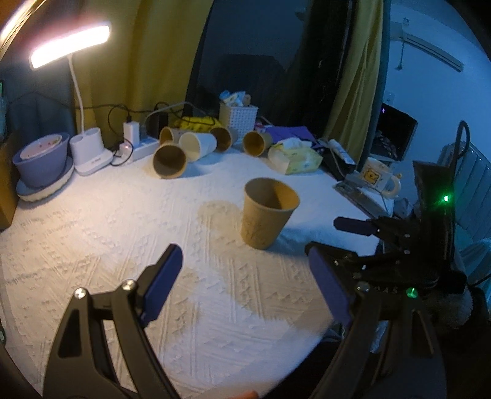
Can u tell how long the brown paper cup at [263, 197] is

0.097 m

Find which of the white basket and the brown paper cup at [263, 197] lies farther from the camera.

the white basket

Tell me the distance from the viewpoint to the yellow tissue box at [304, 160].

0.450 m

